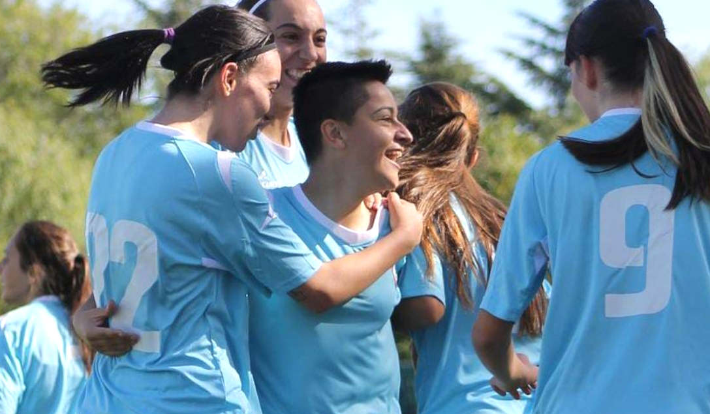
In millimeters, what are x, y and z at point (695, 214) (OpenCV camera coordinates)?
(872, 20, 7042)

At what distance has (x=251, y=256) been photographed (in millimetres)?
7566

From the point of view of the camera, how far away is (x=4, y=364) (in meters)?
14.0

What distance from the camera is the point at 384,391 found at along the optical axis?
831 cm

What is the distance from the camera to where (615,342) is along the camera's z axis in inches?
274

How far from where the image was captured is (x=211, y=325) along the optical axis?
746 centimetres

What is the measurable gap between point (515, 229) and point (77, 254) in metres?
7.83

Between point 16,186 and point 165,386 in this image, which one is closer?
point 165,386

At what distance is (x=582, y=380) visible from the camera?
7.01 m

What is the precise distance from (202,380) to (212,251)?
15.6 inches

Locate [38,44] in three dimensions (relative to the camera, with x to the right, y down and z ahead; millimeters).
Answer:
(-8789, -4526, 76211)

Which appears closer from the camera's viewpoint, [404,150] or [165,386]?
[165,386]

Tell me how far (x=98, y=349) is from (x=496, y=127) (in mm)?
41128

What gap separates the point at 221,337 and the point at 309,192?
109 cm

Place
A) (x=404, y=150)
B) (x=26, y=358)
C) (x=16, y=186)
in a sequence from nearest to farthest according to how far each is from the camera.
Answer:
(x=404, y=150) < (x=26, y=358) < (x=16, y=186)

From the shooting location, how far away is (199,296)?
7.48 meters

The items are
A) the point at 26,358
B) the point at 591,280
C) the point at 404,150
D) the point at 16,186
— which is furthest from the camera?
the point at 16,186

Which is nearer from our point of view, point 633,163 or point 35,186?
point 633,163

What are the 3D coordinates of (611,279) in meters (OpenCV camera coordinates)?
(0.65, 0.18, 6.99)

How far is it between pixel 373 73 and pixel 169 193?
1448mm

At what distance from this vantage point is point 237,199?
7.51m

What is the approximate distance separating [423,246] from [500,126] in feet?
132

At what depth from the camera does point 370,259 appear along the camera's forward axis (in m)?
8.02
